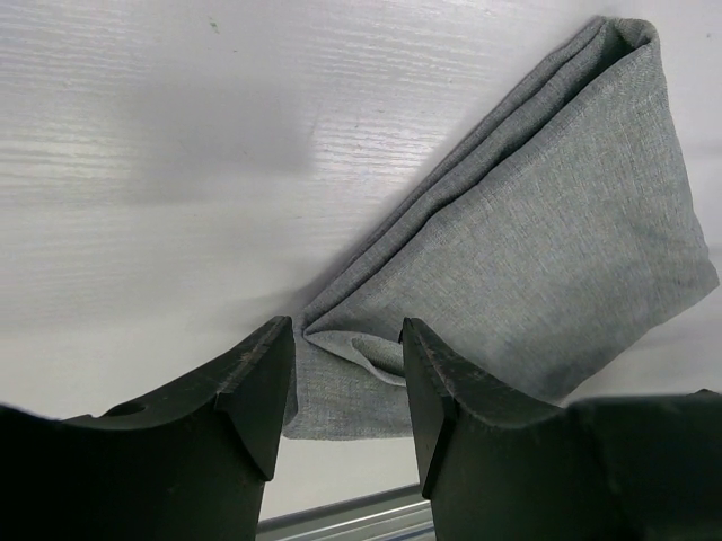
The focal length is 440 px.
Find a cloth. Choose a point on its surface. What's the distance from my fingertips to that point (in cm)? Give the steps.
Where the fingertips would meet: at (346, 325), depth ≈ 14.9 cm
Cloth: at (549, 242), depth ≈ 25.3 cm
Forward = object depth − fingertip depth = 25.3 − 14.9 = 10.4 cm
Right of the fingertips ≈ 11.3 cm
Down from the fingertips ≈ -3.6 cm
Total distance = √(forward² + right² + down²) = √(10.4² + 11.3² + (-3.6)²) = 15.8 cm
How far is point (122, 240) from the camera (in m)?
0.176
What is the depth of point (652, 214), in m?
0.267
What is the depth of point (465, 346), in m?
0.284
